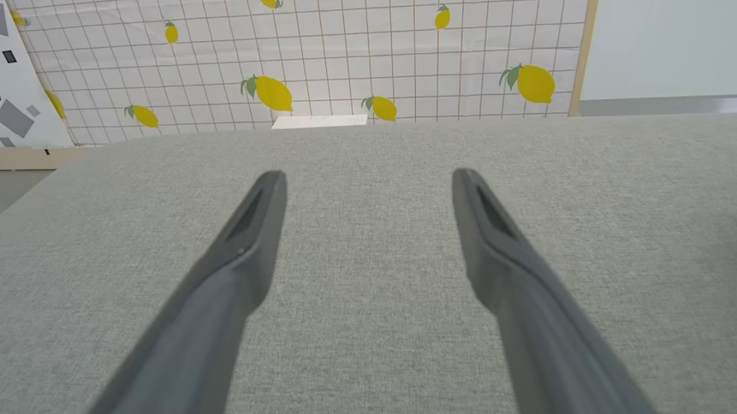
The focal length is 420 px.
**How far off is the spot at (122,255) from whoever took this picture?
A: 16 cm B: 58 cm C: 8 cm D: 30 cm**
D: 30 cm

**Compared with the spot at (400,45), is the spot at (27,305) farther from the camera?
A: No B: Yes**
A: No

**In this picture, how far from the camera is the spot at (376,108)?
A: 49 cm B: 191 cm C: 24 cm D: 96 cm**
D: 96 cm

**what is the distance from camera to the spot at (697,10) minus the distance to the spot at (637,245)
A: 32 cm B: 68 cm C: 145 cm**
B: 68 cm

